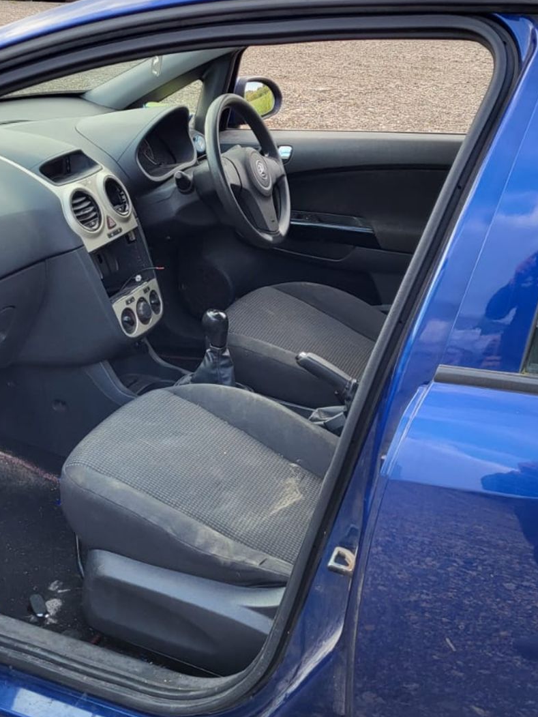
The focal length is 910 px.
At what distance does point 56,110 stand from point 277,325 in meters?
1.20

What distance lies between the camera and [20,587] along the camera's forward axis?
2352 mm

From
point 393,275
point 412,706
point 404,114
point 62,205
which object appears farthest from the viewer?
point 404,114

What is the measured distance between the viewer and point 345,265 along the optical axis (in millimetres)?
3440

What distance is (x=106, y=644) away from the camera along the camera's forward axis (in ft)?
6.96

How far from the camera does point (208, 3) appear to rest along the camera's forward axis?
1457 millimetres

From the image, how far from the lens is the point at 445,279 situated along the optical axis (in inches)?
49.0

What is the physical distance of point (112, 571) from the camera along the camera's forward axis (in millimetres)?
1890

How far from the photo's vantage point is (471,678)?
4.18ft

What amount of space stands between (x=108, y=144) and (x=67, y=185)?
446mm

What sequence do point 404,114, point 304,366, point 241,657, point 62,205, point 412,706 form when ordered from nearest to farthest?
point 412,706 → point 241,657 → point 304,366 → point 62,205 → point 404,114

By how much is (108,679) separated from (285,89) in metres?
8.71

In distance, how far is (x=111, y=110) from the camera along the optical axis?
3359 millimetres

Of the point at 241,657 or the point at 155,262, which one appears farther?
the point at 155,262

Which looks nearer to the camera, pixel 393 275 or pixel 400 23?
pixel 400 23

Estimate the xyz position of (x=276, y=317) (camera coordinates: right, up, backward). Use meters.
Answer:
(0.02, 0.14, -2.96)

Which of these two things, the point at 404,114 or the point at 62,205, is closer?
the point at 62,205

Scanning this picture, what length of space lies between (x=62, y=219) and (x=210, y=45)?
1300 mm

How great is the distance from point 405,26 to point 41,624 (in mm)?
1613

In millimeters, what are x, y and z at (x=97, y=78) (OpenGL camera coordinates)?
(-675, 1102, -3441)

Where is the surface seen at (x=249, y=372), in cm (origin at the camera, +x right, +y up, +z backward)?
(-6, -4, -290)

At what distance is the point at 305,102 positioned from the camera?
880 cm

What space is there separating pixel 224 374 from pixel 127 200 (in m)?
0.68
